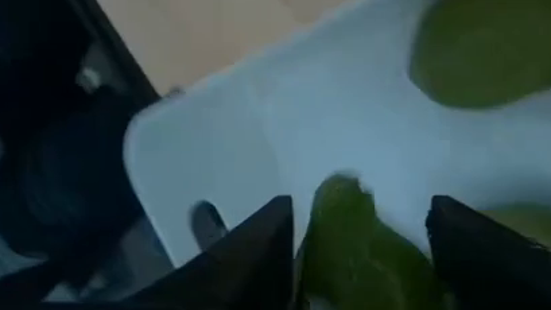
I want to know how far the white tray at column 294, row 95 is from the camera. Give it in inches.
=> 8.5
Distance between the spot at pixel column 391, row 107 and the white tray at column 294, row 95 please
Give it in inches.
=> 1.9
Is the spot at pixel column 193, row 163 less than 6 in from the camera? Reply YES or NO.
=> NO.
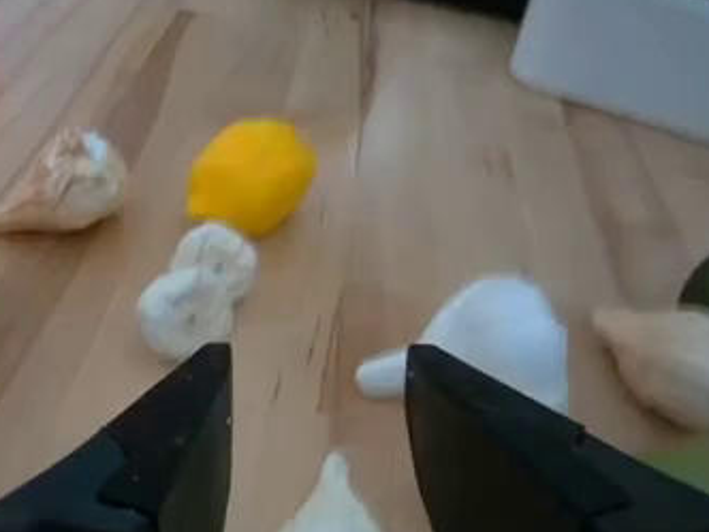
I want to know how far the spot at pixel column 481, row 206 is from the camera. Give it in inches.
=> 15.1
Distance between the spot at pixel column 142, row 462 and the spot at pixel column 129, row 218 please
Give it in inches.
=> 10.4
Is the spot at pixel column 599, row 345 less than 8 in from the camera? Reply YES or NO.
=> NO.
